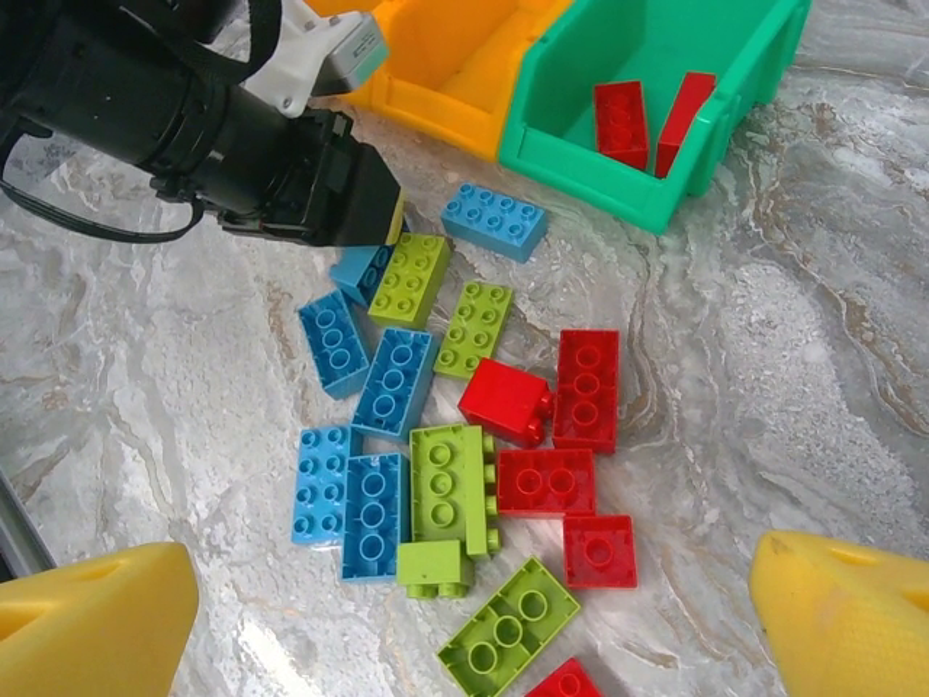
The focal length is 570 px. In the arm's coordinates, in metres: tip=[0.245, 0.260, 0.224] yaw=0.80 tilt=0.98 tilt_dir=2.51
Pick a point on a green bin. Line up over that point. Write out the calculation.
Green bin: pixel (581, 163)
Spot straight below the gripper: (568, 634)
Gap right in the image ≈ 0.038 m
Gap up in the image ≈ 0.249 m
Image right, in the arm's axes = (cos(yaw), sin(yaw)) = (cos(0.80), sin(0.80)) = (0.697, 0.717)
Image up, in the arm's axes = (-sin(yaw), cos(yaw)) = (-0.717, 0.697)
Move = gap right · image right + gap up · image up = 0.038 · (0.697, 0.717) + 0.249 · (-0.717, 0.697) = (-0.152, 0.201) m
New position = tip + move = (0.245, 0.260) + (-0.152, 0.201) = (0.093, 0.461) m
Length of the move = √((-0.152)² + 0.201²) = 0.252 m
Lined up to begin with (within 0.02 m)? 0.252 ≥ 0.02, so no
